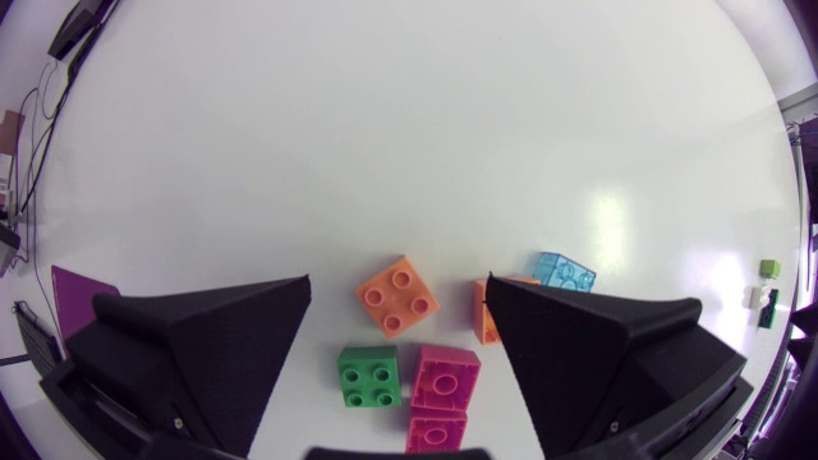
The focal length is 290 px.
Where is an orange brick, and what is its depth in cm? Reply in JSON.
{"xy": [396, 294], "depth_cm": 13.9}
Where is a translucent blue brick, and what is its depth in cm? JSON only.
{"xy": [565, 271], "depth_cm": 13.4}
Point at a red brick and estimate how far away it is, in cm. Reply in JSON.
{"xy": [445, 376], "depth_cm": 13.4}
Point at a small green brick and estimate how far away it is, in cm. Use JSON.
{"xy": [371, 377], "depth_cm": 13.3}
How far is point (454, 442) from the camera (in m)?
0.13
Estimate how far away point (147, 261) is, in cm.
16.5
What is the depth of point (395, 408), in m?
0.15
